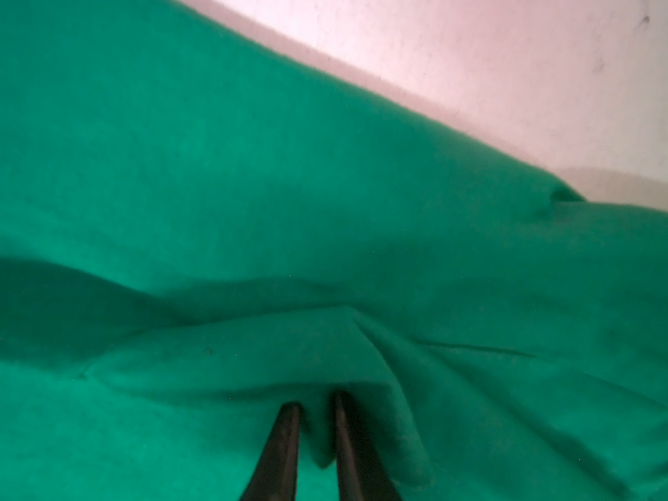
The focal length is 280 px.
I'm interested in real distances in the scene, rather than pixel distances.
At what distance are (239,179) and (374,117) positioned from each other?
46 millimetres

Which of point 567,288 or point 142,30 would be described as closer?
point 142,30

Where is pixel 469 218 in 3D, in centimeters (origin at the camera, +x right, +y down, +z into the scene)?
(4.4, -1.0, 9.5)

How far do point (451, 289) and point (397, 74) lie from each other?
0.224 feet

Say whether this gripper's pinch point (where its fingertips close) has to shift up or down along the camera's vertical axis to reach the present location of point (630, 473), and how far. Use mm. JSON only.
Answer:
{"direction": "down", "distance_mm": 20}

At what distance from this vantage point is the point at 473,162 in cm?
9.4

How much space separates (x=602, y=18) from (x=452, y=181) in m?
0.07

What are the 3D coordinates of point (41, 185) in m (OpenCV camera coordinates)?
(-0.084, -0.018, 0.075)

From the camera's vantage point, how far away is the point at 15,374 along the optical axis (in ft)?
0.26

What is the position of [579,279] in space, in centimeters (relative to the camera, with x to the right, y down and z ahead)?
(7.9, 0.9, 9.7)

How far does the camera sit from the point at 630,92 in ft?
0.34

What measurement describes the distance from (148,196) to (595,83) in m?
0.15

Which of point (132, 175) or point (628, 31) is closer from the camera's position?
point (132, 175)

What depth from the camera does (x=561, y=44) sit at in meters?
0.10

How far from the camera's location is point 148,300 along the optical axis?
0.08 m

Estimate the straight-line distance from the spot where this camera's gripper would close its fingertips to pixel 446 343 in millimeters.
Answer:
50

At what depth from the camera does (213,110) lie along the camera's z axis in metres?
0.08

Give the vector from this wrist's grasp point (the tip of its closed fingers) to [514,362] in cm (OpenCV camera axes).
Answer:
(6.8, -1.5, 0.5)

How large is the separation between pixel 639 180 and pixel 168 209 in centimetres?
16.1

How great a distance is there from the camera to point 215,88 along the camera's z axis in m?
0.08

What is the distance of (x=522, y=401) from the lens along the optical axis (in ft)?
0.33

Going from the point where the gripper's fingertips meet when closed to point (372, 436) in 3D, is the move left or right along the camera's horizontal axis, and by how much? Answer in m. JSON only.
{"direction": "right", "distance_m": 0.019}

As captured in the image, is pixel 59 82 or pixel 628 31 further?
pixel 628 31

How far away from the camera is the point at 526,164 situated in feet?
0.33
